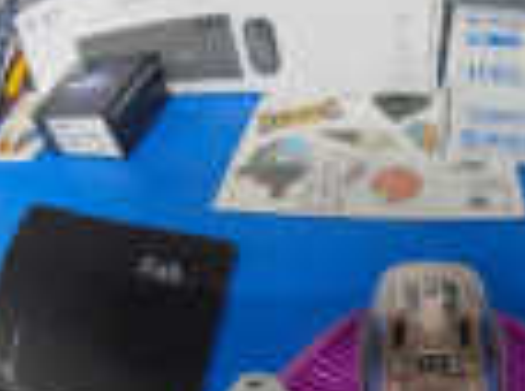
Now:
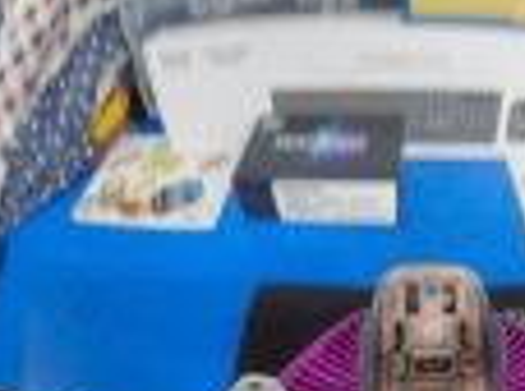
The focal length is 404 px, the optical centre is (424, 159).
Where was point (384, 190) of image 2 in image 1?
[99, 123]
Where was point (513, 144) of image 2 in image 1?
[263, 76]
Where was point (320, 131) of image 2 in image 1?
[93, 73]
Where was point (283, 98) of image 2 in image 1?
[86, 48]
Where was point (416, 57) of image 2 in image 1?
out of view
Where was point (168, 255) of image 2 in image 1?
[7, 182]
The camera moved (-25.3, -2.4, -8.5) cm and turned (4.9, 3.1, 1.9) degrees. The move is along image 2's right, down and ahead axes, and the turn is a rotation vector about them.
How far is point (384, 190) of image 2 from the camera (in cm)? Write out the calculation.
Same point in image 1: (99, 123)
Lens distortion: too large to triangulate
Depth by eye ≈ 32.2 cm
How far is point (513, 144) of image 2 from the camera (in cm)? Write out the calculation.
Same point in image 1: (263, 76)
Lens distortion: too large to triangulate
Depth by eye ≈ 41.2 cm
